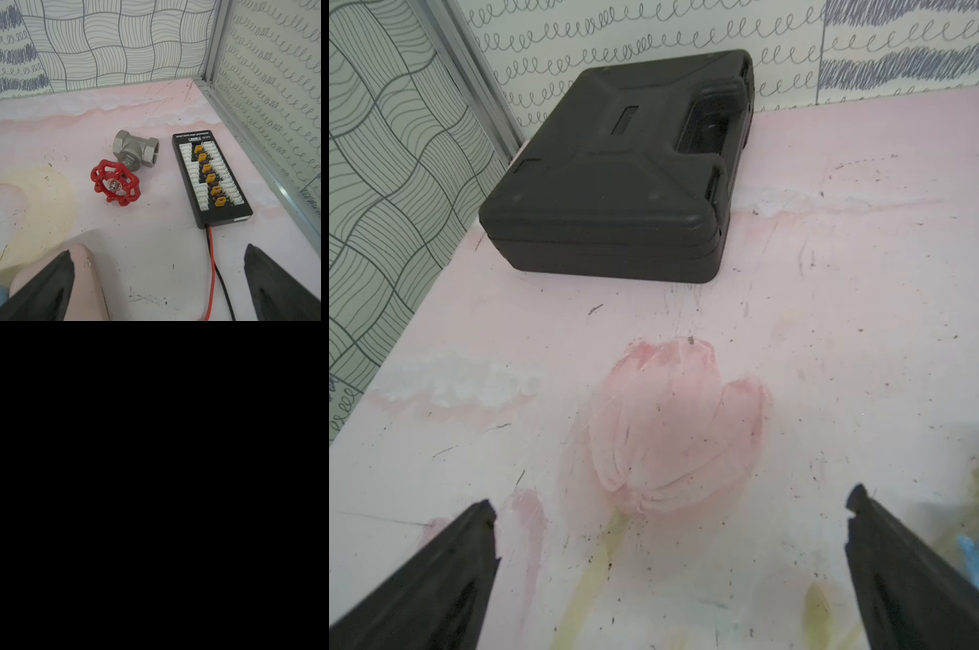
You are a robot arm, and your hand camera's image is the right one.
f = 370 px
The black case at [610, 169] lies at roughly 27 cm from the camera.
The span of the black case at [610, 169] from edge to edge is 19 cm.
